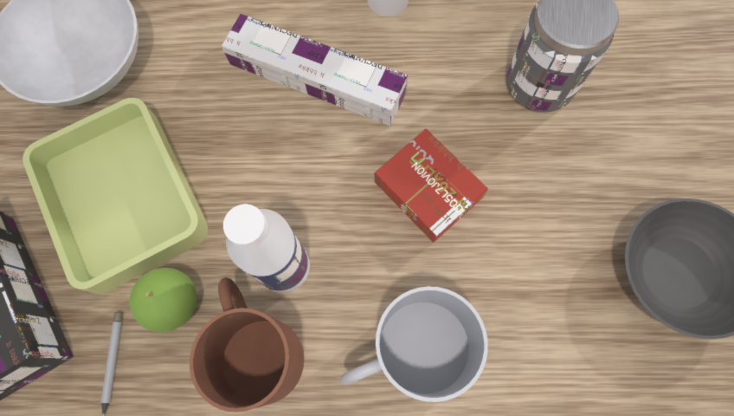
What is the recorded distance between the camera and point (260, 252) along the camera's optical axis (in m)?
0.41

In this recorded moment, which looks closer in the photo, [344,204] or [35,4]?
[344,204]

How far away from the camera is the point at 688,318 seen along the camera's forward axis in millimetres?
509

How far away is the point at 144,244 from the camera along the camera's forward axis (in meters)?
0.55

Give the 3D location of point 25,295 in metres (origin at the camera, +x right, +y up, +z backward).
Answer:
(-0.322, -0.082, -0.506)

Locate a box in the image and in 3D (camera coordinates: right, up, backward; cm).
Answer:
(429, 185), at (6.3, 2.3, -53.6)

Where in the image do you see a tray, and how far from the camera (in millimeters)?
[113, 197], 570 millimeters

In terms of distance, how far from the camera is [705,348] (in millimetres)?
512

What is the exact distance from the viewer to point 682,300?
1.710 feet

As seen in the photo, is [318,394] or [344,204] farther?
[344,204]

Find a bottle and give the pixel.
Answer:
[266,248]

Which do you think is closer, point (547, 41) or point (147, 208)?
point (547, 41)

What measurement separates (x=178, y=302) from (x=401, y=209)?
234 mm

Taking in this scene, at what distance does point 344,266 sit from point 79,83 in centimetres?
37.0

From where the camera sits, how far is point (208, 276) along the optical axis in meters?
0.55

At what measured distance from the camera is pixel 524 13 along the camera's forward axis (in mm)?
626

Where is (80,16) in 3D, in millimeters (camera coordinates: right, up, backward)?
(-334, 223, -626)

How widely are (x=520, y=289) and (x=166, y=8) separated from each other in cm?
51.7

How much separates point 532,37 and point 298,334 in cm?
35.9

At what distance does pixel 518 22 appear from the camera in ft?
2.04
